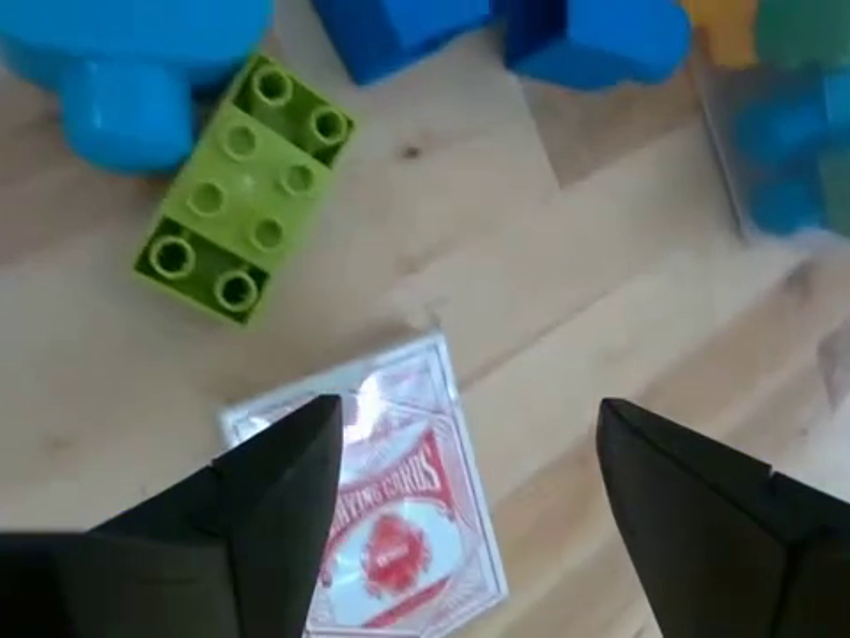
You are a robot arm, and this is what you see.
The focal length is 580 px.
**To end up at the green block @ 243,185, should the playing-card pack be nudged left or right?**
Left.

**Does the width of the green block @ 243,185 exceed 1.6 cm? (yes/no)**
Yes.

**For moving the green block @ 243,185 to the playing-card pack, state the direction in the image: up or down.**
Down.

